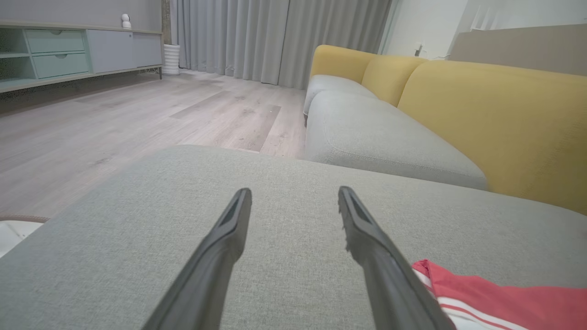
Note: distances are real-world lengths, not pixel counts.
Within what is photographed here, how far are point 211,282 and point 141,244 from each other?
22.6 cm

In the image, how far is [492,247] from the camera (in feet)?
0.991

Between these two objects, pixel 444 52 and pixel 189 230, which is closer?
pixel 189 230

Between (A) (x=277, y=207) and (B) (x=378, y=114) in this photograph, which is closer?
(A) (x=277, y=207)

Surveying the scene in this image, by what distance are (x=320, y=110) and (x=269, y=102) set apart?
150.1cm

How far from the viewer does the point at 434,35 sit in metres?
1.807

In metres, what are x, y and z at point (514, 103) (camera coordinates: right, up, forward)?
(0.728, 0.235, 0.701)

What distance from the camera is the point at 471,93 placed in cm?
90.6

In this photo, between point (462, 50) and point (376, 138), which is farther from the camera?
point (462, 50)

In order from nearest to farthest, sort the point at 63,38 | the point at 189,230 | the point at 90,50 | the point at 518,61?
the point at 189,230
the point at 518,61
the point at 63,38
the point at 90,50

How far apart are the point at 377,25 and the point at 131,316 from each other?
4.021 m

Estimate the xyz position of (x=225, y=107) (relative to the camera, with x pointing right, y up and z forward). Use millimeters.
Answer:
(-614, 620, 2025)

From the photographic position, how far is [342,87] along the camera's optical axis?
182.3cm

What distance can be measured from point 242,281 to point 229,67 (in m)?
3.936

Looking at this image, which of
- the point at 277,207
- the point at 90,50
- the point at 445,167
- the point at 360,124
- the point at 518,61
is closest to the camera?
the point at 277,207

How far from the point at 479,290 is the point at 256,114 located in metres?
1.959

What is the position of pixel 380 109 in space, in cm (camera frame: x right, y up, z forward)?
(47.3, 35.7, 120.4)

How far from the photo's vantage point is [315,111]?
1216mm

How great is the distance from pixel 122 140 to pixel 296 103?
1879 mm

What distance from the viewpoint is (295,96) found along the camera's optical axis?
9.812 feet

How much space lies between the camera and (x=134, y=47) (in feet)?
6.801

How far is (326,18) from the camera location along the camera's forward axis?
10.411ft

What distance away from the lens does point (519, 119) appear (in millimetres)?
674
